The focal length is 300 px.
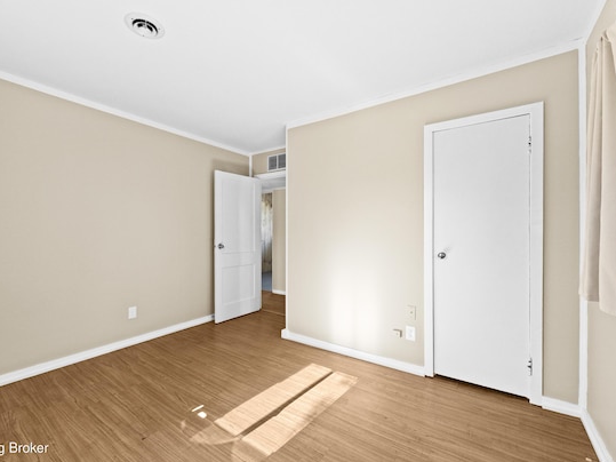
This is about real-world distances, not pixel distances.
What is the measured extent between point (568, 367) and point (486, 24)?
232cm

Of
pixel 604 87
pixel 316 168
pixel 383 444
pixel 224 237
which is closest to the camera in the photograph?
pixel 604 87

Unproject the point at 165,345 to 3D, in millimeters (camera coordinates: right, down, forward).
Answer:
(-1568, 1248, 3160)

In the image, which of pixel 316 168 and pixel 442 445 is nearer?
pixel 442 445

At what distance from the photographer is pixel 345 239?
309cm

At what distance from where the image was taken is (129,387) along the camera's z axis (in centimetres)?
232

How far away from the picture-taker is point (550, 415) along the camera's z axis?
2.16m

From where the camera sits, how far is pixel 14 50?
1.95 metres

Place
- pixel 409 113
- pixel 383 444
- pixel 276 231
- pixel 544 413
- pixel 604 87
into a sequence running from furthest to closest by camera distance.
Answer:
1. pixel 276 231
2. pixel 409 113
3. pixel 544 413
4. pixel 383 444
5. pixel 604 87

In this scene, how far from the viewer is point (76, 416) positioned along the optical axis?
1918mm

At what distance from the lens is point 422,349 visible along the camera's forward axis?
270 centimetres

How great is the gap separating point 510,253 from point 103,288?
144 inches

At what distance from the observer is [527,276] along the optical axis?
2.29m

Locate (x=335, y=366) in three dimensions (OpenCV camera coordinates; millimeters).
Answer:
(238, 1251, 2817)

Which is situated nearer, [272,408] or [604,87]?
[604,87]

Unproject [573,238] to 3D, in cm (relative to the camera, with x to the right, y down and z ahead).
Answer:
(177, 5, 216)

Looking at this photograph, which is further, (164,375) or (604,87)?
(164,375)

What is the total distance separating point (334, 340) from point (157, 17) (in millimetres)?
3057

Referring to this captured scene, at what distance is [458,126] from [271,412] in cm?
260

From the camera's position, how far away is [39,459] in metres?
1.56

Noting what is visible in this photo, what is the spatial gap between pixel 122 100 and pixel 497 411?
4.05 m

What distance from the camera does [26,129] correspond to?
2.36 meters

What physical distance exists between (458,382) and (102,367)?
10.2ft
